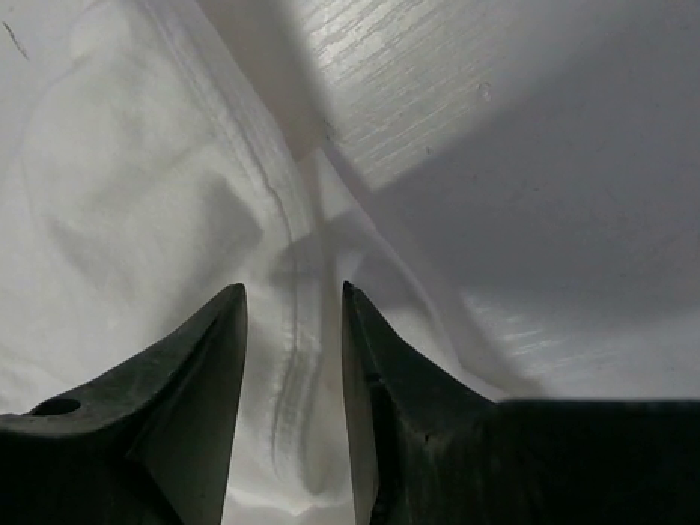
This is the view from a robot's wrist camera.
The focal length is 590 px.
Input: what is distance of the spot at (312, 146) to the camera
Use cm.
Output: Around 14.1 cm.
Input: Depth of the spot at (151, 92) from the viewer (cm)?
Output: The camera is 13.3 cm from the spot at (151, 92).
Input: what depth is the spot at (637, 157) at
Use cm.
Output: Around 11.4 cm.
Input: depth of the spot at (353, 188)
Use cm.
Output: It's 14.2 cm away.
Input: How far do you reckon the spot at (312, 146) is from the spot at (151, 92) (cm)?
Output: Straight line: 4.0 cm.
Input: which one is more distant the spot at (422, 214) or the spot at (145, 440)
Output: The spot at (422, 214) is more distant.
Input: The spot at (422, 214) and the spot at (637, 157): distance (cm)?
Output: That's roughly 4.6 cm.
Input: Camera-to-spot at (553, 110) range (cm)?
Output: The depth is 11.6 cm.
